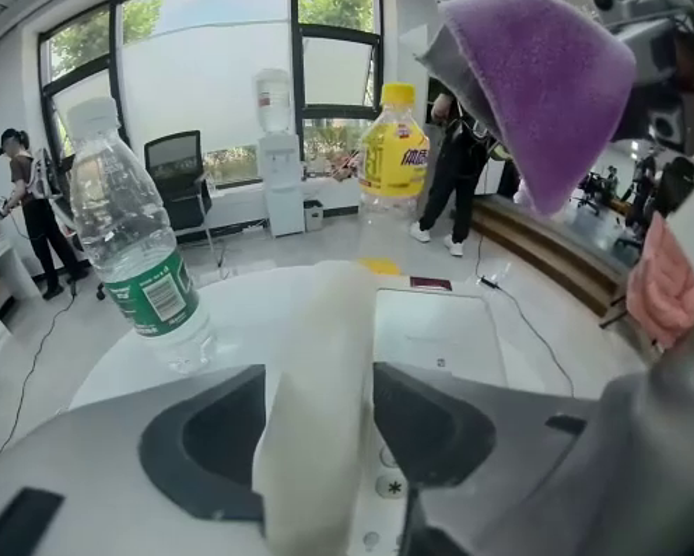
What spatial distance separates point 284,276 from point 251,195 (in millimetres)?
1816

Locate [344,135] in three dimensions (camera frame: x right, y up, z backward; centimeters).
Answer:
(0.9, 158.7, -205.2)

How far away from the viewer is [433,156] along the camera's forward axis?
175.0 centimetres

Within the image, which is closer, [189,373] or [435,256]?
[189,373]

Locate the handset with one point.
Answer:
(319, 402)

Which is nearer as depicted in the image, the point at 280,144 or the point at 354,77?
the point at 280,144

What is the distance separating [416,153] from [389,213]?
6.2 cm

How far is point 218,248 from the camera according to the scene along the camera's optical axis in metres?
1.66

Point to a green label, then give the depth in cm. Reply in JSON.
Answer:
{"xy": [156, 294], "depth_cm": 11.4}

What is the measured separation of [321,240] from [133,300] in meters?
1.78

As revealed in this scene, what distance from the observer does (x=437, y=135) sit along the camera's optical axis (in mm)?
1631

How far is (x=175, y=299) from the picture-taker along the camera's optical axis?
0.13 metres

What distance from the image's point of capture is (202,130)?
145.3 centimetres

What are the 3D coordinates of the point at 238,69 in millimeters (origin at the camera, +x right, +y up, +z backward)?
(-952, 1930, -1253)

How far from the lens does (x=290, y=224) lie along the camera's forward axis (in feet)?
5.89

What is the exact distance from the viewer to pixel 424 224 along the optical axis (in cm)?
174.8

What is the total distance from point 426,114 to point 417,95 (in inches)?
7.62

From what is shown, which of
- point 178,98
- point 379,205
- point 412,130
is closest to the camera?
point 412,130

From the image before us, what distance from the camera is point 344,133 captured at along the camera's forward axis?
204.2 centimetres

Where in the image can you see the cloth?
[533, 67]
